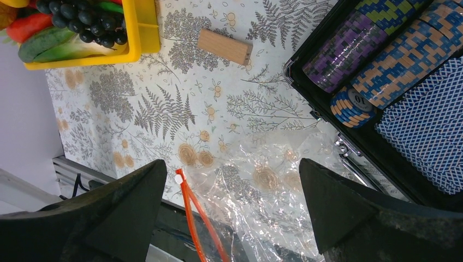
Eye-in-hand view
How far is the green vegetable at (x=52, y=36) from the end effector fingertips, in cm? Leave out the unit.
38.8
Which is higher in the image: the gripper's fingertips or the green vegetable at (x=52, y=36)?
the green vegetable at (x=52, y=36)
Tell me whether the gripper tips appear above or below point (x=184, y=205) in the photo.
above
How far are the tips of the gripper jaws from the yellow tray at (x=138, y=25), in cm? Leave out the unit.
27.7
